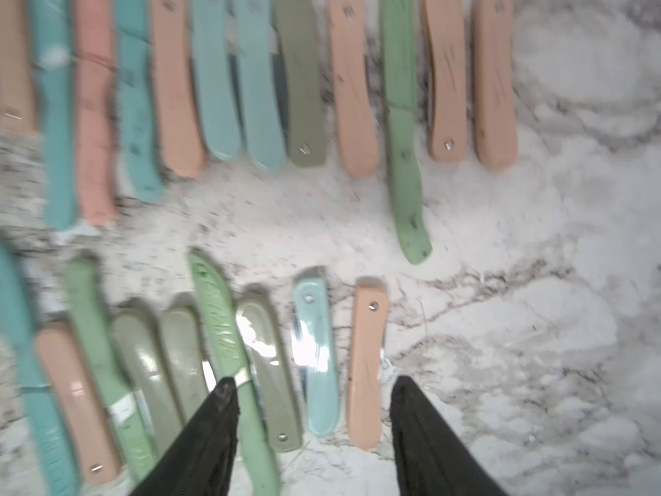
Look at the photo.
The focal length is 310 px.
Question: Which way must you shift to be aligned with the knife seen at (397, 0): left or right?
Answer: right

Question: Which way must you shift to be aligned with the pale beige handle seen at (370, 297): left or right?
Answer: right

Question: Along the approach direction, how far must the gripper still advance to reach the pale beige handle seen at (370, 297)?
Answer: roughly 93 millimeters

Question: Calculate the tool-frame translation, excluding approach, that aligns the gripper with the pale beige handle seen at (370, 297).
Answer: 39 millimeters right, 41 millimeters down

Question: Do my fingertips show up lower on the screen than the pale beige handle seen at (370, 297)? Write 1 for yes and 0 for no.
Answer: 1

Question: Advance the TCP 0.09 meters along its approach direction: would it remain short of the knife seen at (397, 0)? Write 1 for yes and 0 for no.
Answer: 1

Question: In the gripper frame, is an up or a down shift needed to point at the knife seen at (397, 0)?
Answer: up

